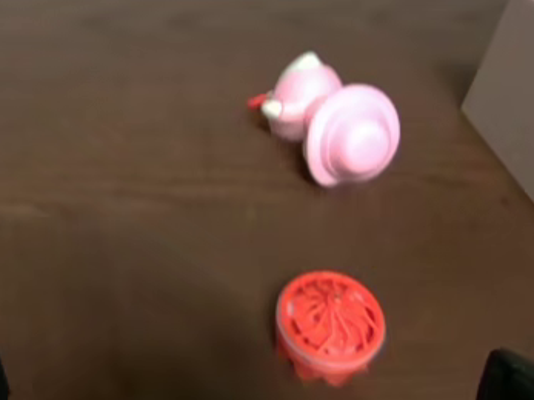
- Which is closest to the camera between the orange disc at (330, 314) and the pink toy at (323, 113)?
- The orange disc
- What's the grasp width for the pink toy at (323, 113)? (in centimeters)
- 5.4 cm
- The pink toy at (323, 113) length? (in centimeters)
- 9.6 cm
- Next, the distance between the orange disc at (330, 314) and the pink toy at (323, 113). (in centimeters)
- 12.7 cm
